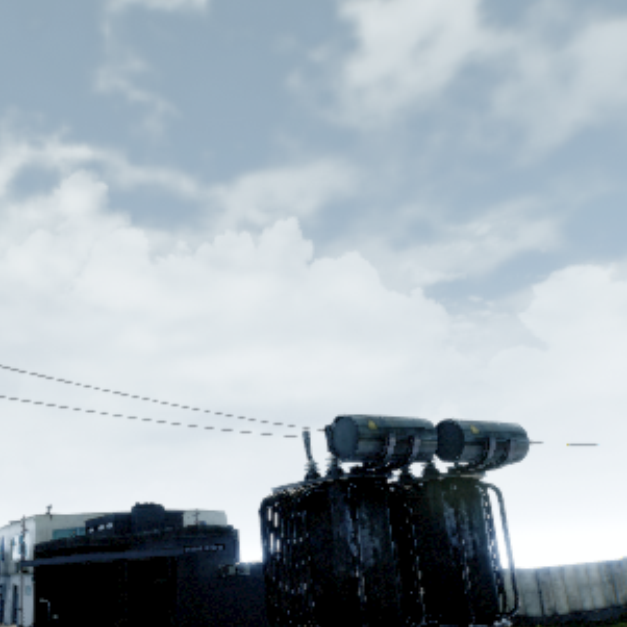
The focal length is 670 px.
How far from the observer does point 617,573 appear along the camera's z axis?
150 feet

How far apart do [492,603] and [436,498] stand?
2094 millimetres

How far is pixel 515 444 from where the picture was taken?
1284 cm

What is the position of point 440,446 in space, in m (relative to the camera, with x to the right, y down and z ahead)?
(2.31, 2.67, 12.73)

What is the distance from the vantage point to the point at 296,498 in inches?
462

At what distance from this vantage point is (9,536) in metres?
64.8

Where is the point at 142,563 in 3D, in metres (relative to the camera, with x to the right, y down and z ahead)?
(-10.77, 16.02, 39.30)

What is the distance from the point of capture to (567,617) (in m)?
41.7

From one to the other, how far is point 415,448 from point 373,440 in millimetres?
842

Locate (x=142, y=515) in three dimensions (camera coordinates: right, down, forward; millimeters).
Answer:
(-11734, 14178, 43059)

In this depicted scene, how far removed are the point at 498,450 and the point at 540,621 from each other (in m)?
33.6

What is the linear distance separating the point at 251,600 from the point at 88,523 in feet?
54.1

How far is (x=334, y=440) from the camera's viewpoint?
1145 cm

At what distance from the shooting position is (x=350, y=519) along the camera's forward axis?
1139cm

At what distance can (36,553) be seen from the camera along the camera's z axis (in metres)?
46.1

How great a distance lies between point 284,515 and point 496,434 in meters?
4.26

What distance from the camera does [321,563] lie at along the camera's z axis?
461 inches
